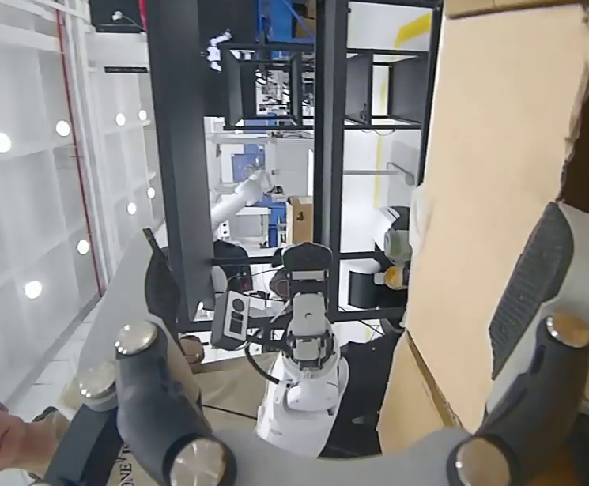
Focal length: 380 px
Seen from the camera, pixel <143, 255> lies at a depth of 11 centimetres.
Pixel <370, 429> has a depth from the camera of 90 centimetres.
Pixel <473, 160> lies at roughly 18 centimetres from the camera.
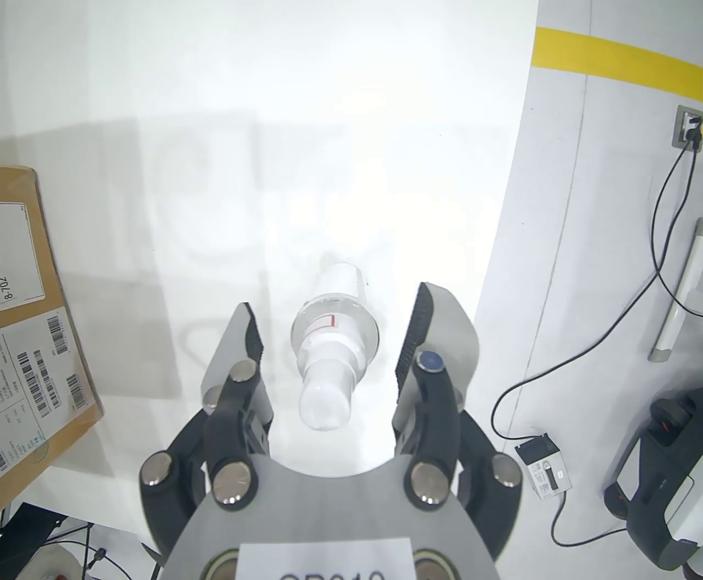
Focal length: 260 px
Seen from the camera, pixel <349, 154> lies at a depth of 17 centimetres.
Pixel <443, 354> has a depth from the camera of 9 centimetres.
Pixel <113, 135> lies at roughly 18 centimetres from the camera.
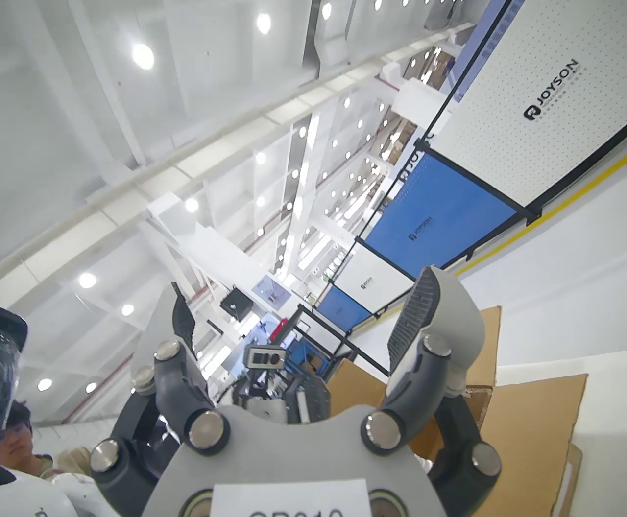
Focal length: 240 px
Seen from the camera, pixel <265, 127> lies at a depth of 447 centimetres.
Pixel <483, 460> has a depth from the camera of 6 centimetres.
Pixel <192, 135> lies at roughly 434 centimetres from the camera.
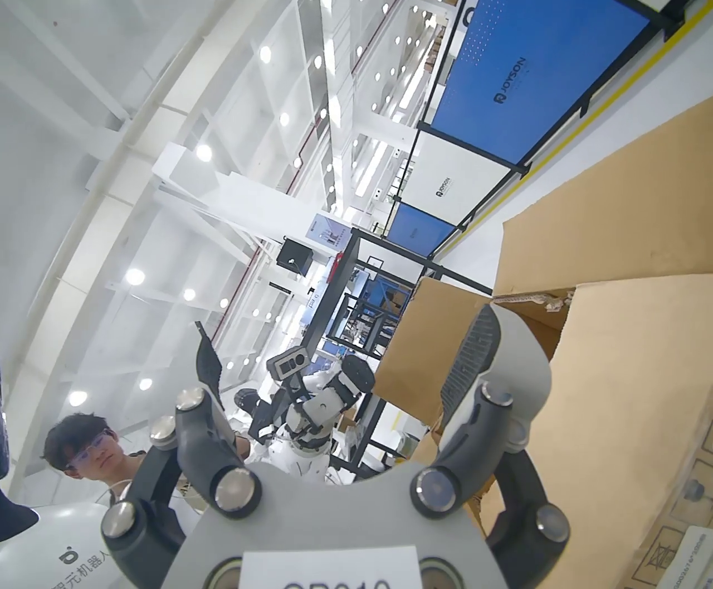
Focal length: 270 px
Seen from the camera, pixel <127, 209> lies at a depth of 327 centimetres.
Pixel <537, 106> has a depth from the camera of 203 centimetres.
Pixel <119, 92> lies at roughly 323 centimetres from the camera.
